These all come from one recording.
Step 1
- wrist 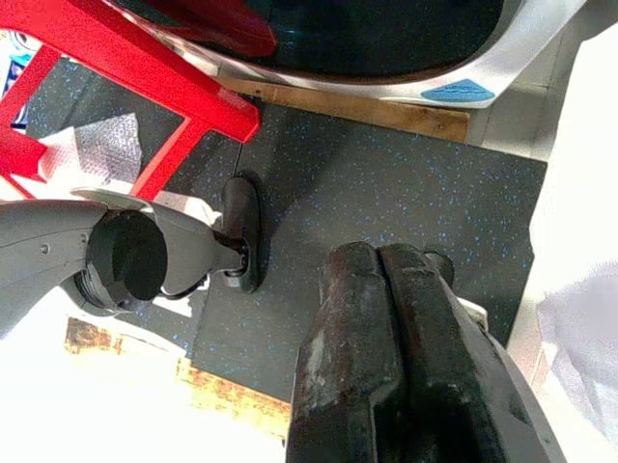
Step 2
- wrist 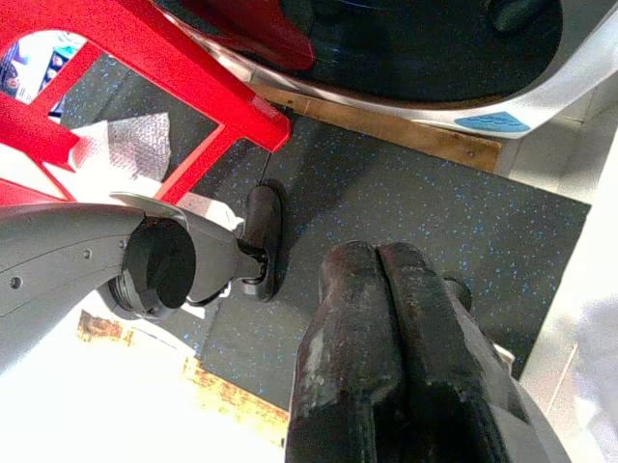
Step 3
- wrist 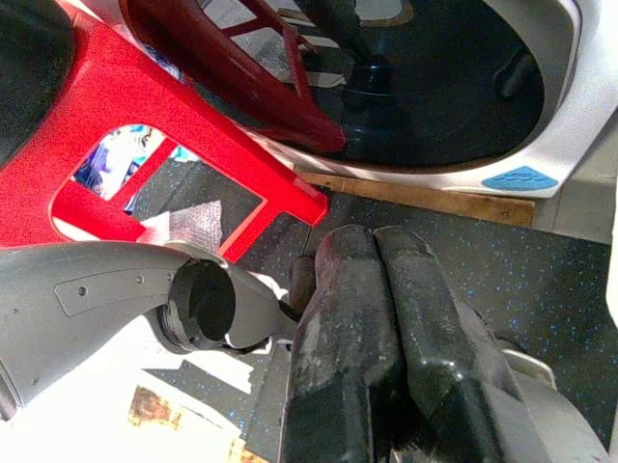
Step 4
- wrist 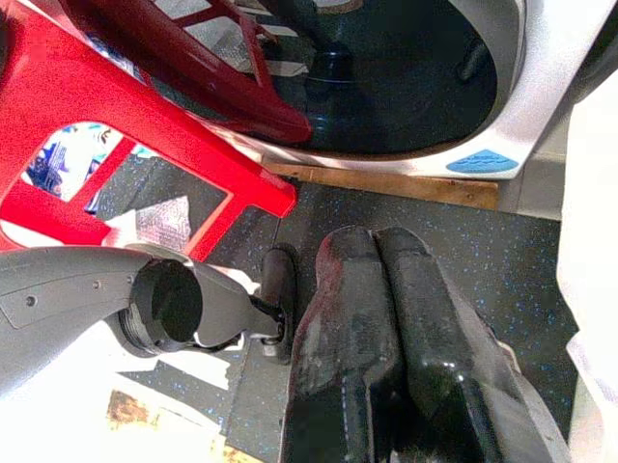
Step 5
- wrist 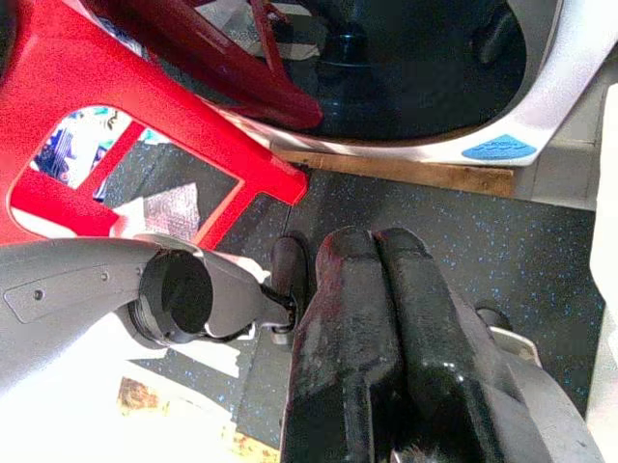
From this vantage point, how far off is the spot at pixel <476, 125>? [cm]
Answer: Approximately 51.4 centimetres.
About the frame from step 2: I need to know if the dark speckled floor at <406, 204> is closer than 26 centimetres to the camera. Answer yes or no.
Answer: no
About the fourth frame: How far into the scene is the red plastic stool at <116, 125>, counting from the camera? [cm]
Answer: Roughly 44.2 centimetres.
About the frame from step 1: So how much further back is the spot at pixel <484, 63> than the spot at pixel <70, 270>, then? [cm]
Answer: Around 19.1 centimetres deeper.
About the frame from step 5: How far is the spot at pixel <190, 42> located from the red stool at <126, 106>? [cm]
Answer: I get 12.2 centimetres.
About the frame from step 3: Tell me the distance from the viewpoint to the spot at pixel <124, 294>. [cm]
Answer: Maybe 27.9 centimetres.
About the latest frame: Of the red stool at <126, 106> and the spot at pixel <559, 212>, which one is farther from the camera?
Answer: Probably the spot at pixel <559, 212>.
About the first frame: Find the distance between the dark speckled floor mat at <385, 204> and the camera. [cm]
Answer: 62.9 centimetres from the camera.
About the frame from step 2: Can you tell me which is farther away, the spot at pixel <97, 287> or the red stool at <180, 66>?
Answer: The red stool at <180, 66> is farther.
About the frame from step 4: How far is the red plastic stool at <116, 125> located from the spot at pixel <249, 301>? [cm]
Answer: Roughly 27.1 centimetres.
